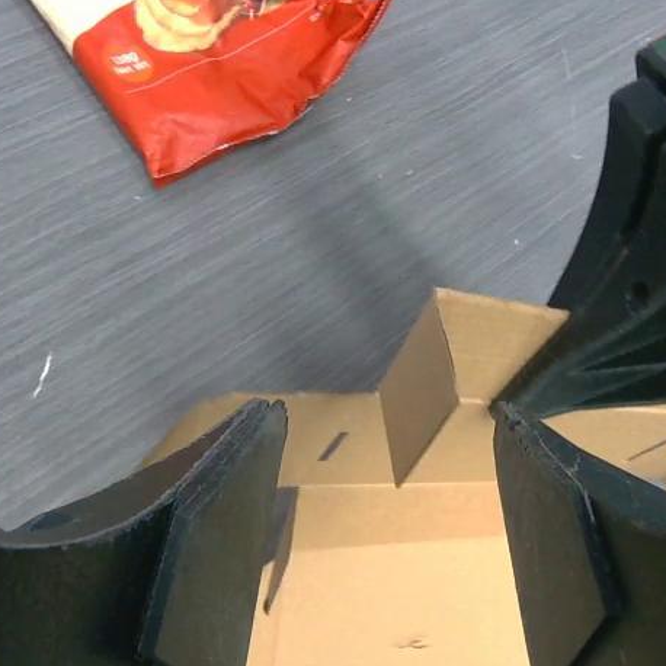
**Relative to my gripper, is the chip bag at column 199, row 74 on the left or the right? Answer in a sentence.**
That's left.

**Tell me how much farther the gripper must advance to line up with the box at column 387, row 589. Tell me briefly.**
1.8 cm forward.

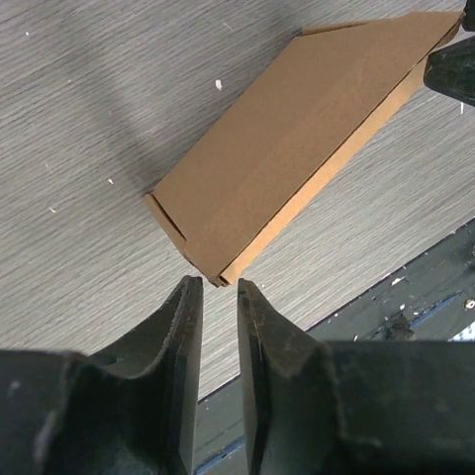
**Relative to my gripper, is the box at column 341, row 78 on the left or the right? Answer in a sentence.**
That's right.

**Tell me how much farther the gripper must advance to line up with the box at column 341, row 78. Tell me briefly.**
6.5 cm forward.

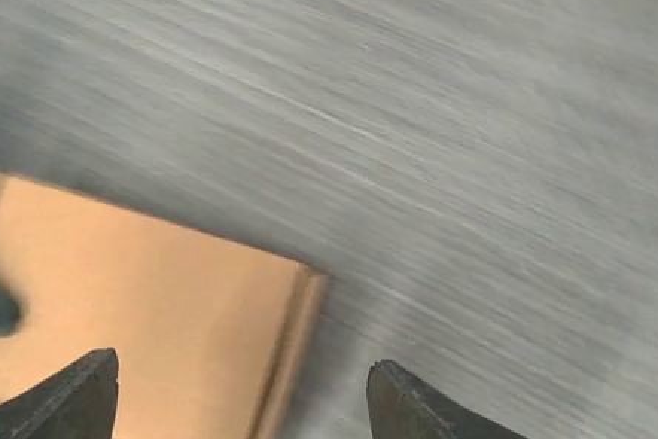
**Relative to my gripper, is the box at column 207, row 317 on the left or the right? Answer in a sentence.**
That's left.

**Tell me how much farther the gripper must advance to line up with the box at column 207, row 317. Tell me briefly.**
5.7 cm forward.

